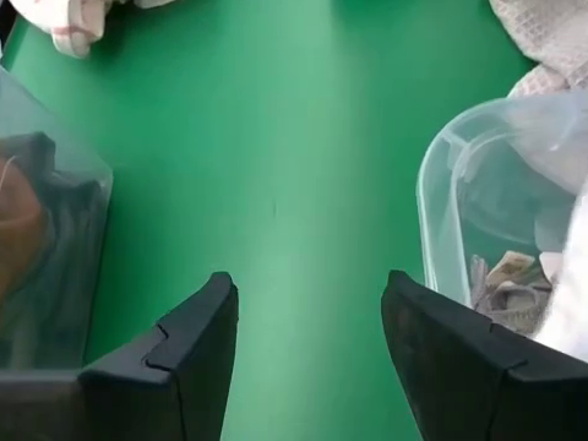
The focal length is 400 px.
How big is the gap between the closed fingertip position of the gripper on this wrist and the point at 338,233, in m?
0.184

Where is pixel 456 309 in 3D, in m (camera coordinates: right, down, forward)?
(0.033, 0.018, 0.082)

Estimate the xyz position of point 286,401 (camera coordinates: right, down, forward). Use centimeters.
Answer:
(-0.6, 12.0, 26.1)

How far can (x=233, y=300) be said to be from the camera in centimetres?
9.1

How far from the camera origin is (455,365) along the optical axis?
0.235 feet

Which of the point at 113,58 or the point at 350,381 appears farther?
the point at 113,58

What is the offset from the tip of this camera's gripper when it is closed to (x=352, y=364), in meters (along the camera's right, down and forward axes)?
(0.034, 0.074, 0.151)

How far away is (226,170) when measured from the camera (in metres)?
0.325

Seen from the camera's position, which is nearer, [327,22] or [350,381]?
[350,381]

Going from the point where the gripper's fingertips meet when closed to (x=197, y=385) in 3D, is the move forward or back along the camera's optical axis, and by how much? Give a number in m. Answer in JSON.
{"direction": "back", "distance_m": 0.044}

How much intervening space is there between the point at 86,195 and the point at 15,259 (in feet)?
0.282

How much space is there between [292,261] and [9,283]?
18.1 centimetres

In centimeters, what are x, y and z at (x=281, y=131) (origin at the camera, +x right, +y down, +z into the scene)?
(-1.1, -7.3, 32.6)

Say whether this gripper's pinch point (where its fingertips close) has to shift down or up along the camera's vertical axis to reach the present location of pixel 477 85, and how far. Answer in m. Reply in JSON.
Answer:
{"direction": "up", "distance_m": 0.123}

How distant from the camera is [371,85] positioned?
324 millimetres

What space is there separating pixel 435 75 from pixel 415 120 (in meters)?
0.043

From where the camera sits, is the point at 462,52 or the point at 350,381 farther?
the point at 462,52

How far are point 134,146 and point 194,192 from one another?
8.0 cm

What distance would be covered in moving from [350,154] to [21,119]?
0.229 m

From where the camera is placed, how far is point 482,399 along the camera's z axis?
2.53 inches

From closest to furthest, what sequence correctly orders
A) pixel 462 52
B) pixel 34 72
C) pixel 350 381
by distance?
1. pixel 350 381
2. pixel 462 52
3. pixel 34 72

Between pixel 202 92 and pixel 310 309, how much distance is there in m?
0.214

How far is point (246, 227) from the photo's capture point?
0.305 m

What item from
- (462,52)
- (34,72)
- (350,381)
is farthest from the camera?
(34,72)

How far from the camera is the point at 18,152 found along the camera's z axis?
240mm

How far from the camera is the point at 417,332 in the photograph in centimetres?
8.5

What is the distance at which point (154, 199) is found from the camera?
328 millimetres
